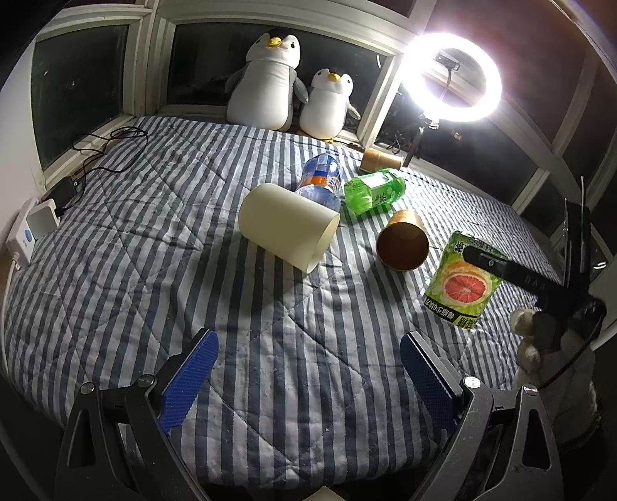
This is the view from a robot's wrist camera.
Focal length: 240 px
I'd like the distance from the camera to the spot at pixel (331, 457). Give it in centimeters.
15.3

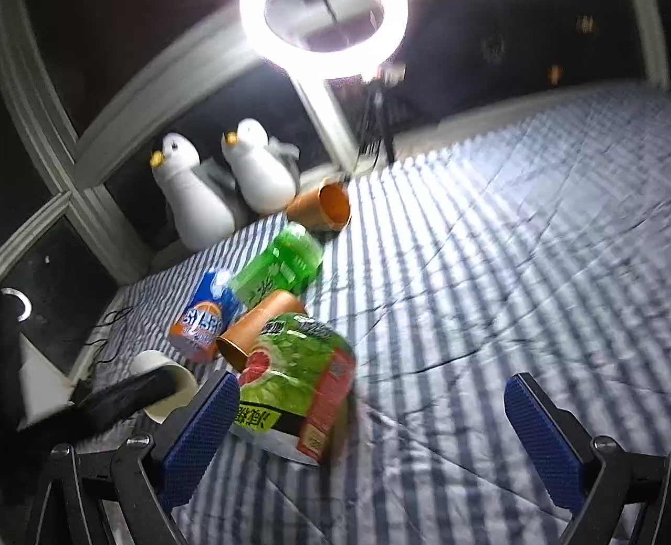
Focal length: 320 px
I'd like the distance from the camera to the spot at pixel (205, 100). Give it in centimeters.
63.5

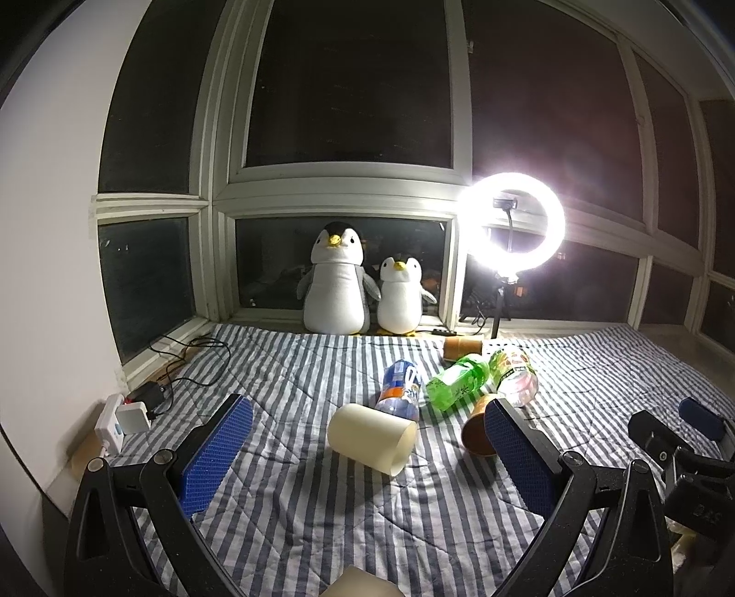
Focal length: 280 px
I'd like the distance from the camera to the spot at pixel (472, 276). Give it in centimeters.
80.8

